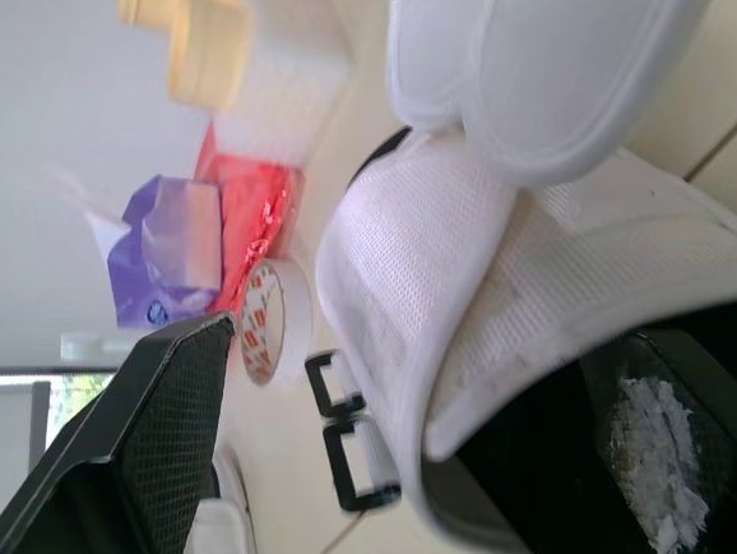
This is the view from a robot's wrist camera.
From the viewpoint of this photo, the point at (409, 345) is 101 mm away.
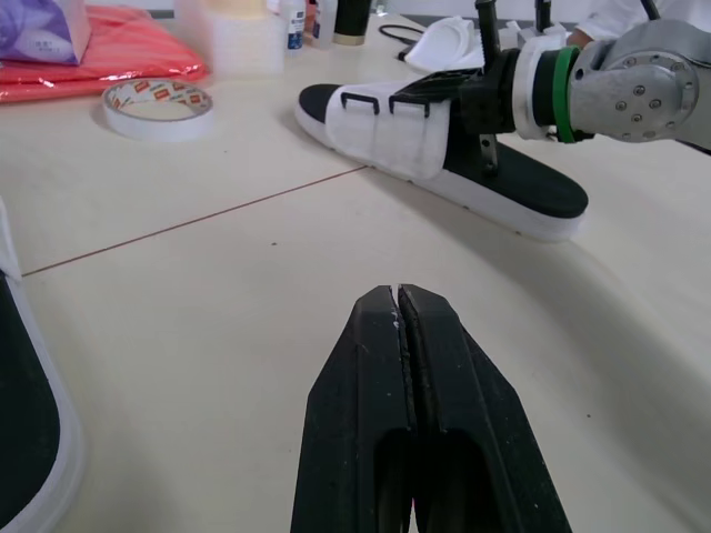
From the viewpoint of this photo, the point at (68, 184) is 295 mm away.
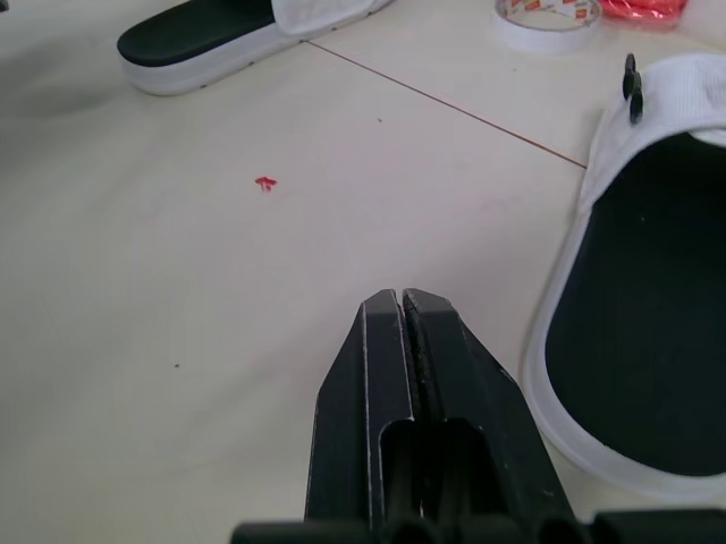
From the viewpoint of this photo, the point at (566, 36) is 342 mm away.
